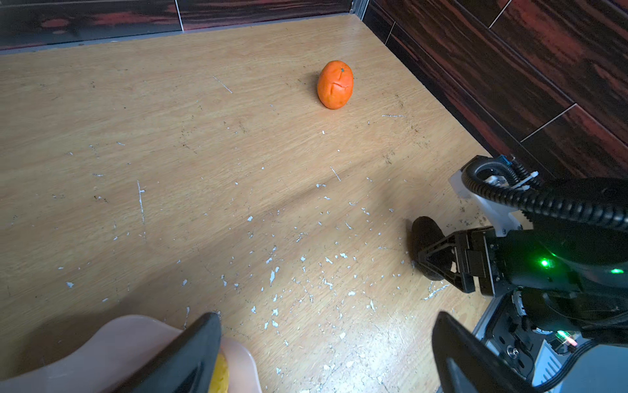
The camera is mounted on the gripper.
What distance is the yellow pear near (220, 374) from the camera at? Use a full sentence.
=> The yellow pear near (220, 374) is at a depth of 17.0 cm.
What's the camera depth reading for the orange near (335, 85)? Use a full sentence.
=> From the viewpoint of this photo, the orange near (335, 85) is 40.1 cm away.
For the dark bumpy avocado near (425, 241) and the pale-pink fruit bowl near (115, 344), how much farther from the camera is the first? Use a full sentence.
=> From the camera, the dark bumpy avocado near (425, 241) is more distant than the pale-pink fruit bowl near (115, 344) by 15.5 cm.
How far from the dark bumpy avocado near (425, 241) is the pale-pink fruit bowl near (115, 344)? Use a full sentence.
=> distance from the pale-pink fruit bowl near (115, 344) to the dark bumpy avocado near (425, 241) is roughly 36.5 cm
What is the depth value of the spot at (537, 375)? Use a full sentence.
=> Seen from the camera, the spot at (537, 375) lies at a depth of 30.7 cm.
